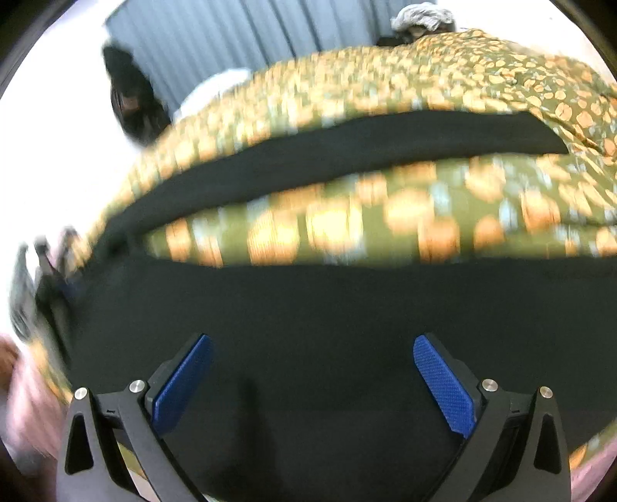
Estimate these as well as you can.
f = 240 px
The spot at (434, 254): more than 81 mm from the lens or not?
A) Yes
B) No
A)
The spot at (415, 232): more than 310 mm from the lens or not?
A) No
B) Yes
A)
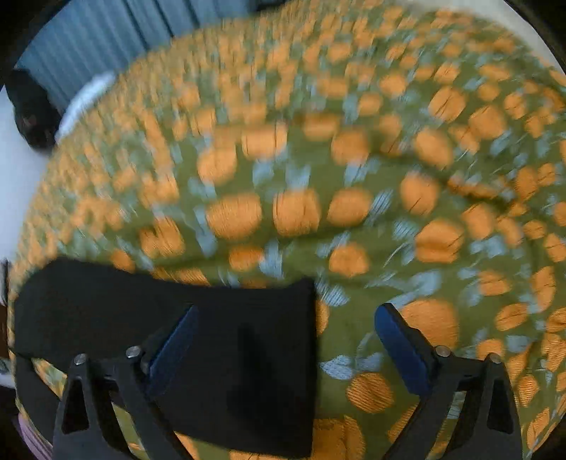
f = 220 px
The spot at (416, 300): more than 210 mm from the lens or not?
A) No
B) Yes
A)
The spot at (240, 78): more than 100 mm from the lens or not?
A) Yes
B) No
A)
